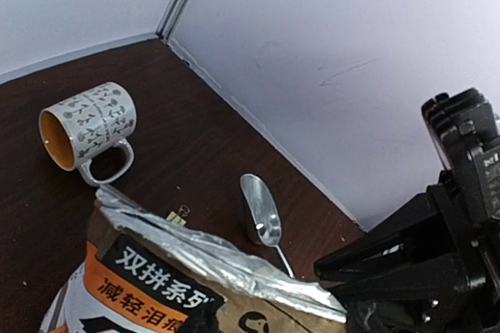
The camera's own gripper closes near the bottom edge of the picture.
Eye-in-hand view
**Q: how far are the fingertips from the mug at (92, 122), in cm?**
36.6

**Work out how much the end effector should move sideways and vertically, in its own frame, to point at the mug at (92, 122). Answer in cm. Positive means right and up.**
[-23.8, -2.9]

